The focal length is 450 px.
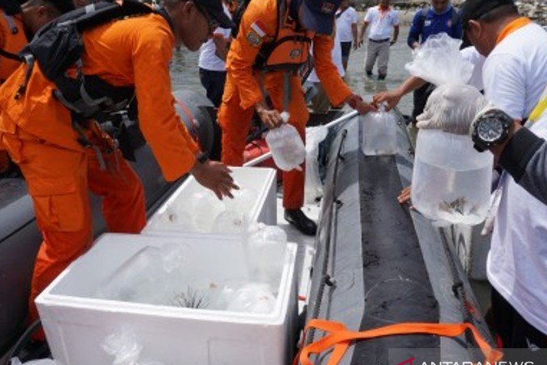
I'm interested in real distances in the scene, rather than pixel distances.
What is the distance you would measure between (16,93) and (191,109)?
187 centimetres

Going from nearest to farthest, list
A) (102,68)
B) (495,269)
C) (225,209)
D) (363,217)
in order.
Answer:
(495,269) < (102,68) < (363,217) < (225,209)

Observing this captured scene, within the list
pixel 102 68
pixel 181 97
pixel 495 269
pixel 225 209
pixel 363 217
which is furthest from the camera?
pixel 181 97

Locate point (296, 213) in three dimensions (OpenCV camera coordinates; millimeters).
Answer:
(161, 216, 3211)

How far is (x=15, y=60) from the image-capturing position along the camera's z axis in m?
2.64

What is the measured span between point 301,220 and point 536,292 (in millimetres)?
2005

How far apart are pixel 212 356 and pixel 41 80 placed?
1.27 m

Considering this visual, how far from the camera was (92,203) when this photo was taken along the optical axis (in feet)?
8.01

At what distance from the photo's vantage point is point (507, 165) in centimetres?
103

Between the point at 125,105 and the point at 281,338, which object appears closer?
the point at 281,338

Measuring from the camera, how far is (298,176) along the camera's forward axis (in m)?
3.10

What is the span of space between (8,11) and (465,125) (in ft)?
8.56

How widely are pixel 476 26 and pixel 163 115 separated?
133cm

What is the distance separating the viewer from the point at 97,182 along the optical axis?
2.27 m

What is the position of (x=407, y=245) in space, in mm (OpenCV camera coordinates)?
(568, 266, 1904)

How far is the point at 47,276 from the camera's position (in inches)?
77.2

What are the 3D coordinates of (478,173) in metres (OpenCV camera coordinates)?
(0.76, -0.03, 1.65)

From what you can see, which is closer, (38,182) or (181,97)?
(38,182)

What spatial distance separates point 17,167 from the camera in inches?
104

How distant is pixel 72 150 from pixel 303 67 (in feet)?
5.70

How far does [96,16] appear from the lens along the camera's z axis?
181 centimetres

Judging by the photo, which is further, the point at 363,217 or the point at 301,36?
the point at 301,36

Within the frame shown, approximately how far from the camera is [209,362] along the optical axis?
5.15ft
